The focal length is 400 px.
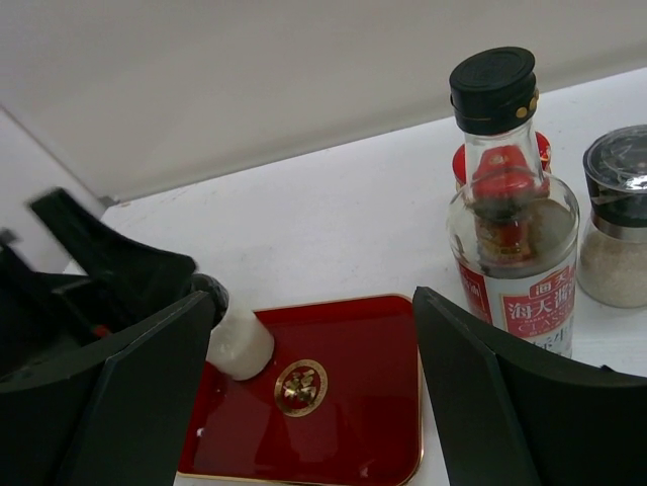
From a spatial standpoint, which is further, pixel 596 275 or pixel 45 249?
pixel 45 249

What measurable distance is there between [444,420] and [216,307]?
269mm

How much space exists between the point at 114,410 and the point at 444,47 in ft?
1.850

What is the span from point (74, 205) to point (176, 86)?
0.489 metres

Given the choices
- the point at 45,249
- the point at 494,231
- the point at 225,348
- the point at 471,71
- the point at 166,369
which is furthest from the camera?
the point at 45,249

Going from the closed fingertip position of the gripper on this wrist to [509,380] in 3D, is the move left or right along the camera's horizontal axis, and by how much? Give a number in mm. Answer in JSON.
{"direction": "right", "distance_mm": 38}

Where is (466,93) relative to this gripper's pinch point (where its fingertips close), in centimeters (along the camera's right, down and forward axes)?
(5.9, -7.7, 0.1)

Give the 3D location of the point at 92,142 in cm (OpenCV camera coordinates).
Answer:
(-45.1, -20.2, 76.2)

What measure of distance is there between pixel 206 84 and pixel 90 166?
0.370 meters

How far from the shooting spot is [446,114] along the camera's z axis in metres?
0.579

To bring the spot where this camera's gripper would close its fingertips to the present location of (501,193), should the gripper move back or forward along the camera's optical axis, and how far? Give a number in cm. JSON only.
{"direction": "forward", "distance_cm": 3.6}

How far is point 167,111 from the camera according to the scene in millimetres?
675

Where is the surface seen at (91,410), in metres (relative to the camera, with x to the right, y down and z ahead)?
(-0.043, 0.030, 0.073)

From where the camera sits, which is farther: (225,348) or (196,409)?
(196,409)

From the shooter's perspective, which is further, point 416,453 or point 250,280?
point 250,280

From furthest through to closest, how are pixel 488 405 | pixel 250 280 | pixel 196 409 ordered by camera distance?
pixel 250 280 → pixel 196 409 → pixel 488 405

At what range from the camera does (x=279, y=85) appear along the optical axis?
602 millimetres

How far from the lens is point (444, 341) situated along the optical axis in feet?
0.362

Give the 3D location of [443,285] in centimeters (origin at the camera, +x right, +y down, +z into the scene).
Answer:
(11.6, 3.7, 39.0)

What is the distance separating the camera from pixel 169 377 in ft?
0.355

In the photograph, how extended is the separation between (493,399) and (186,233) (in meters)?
0.623

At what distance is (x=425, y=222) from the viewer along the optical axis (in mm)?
452

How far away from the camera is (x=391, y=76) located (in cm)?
56.2

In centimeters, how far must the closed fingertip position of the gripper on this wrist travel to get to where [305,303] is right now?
30.1

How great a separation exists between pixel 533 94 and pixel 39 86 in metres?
0.810

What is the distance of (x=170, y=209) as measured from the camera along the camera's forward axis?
72.0cm

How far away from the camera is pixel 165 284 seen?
0.892 feet
